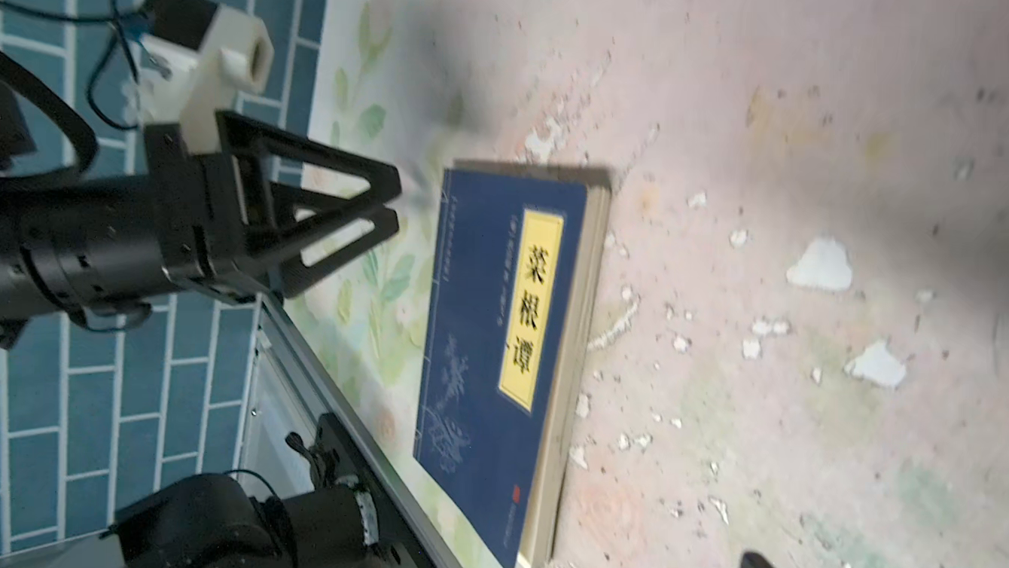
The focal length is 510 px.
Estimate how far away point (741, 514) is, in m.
0.200
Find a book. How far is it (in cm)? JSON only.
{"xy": [522, 216], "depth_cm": 26.7}
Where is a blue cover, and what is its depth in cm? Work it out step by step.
Pixel: (477, 435)
Edge pixels: (462, 511), (517, 177)
Size in the image = √((517 − 462)² + (511 − 177)²) = 338 px
Actual size ≈ 18.3 cm
Depth = focal length × actual size / size in the image = 510 × 18.3 / 338 = 27.6 cm
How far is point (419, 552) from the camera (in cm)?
35.7
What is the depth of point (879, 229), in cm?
16.7
